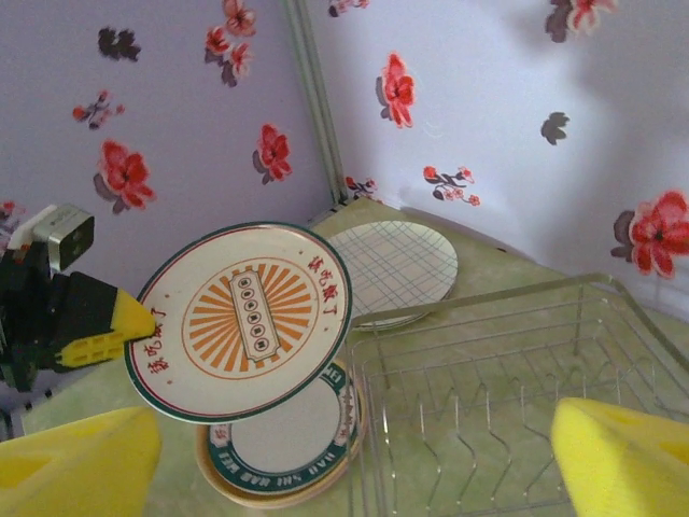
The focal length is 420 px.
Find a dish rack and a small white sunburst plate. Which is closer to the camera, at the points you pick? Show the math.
Dish rack: at (465, 385), depth: about 51.0 cm
Small white sunburst plate: at (250, 306), depth: about 33.8 cm
Comparison: 33.8 < 51.0
Closer to the camera: small white sunburst plate
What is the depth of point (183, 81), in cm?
67.6
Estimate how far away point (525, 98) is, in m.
0.525
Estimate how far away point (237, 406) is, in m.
0.280
